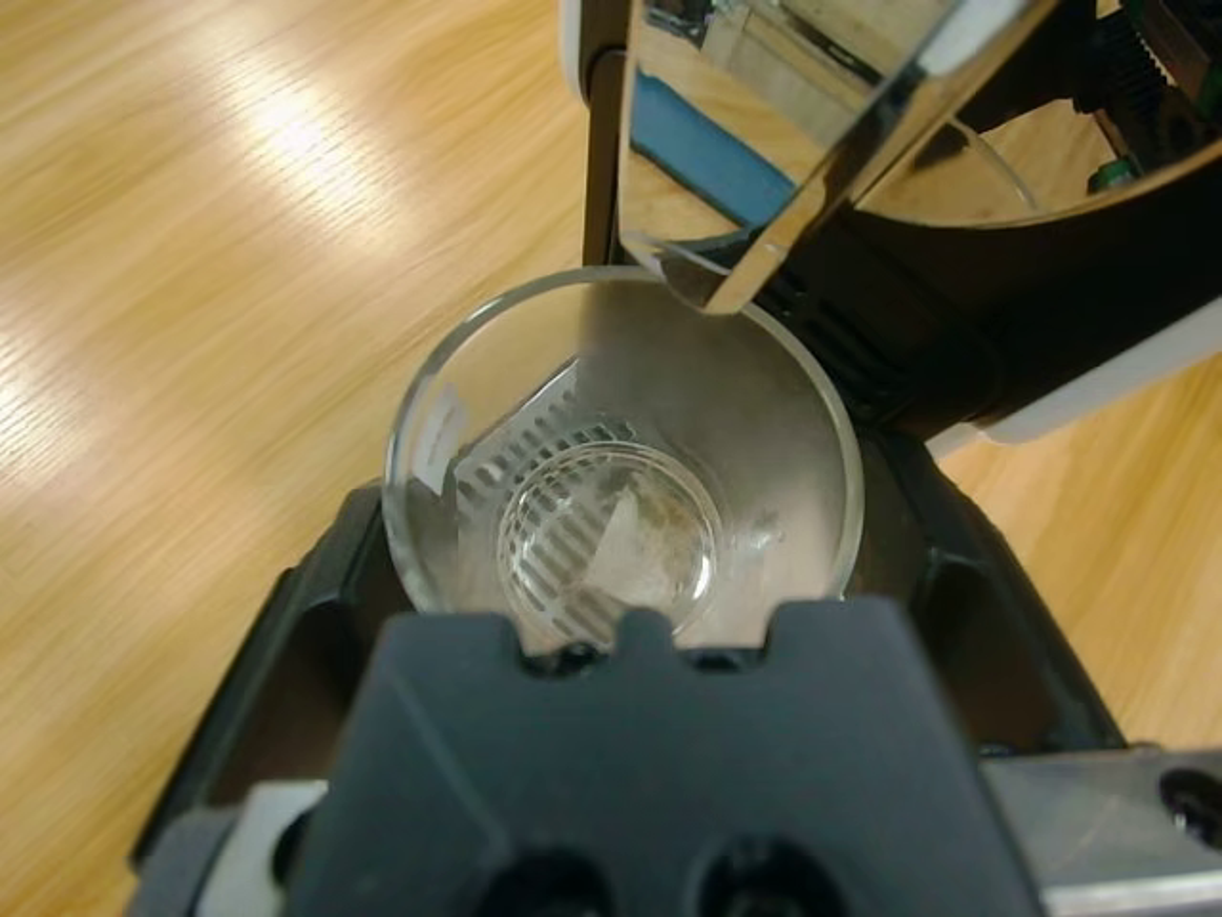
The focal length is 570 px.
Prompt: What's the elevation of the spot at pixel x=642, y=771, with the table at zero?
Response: about 5.5 inches

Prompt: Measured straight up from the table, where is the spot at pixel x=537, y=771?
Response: about 5.5 inches

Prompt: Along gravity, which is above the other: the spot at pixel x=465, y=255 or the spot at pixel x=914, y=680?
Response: the spot at pixel x=914, y=680

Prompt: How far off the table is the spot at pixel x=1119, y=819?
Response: about 5.7 inches

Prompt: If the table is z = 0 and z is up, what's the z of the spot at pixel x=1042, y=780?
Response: about 5.6 inches

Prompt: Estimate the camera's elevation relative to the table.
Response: about 7.5 inches

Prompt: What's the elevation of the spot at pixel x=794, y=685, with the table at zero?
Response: about 5.5 inches

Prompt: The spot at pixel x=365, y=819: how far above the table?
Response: about 5.4 inches

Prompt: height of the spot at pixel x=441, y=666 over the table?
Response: about 5.2 inches

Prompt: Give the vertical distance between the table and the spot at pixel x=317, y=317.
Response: about 0.0 inches

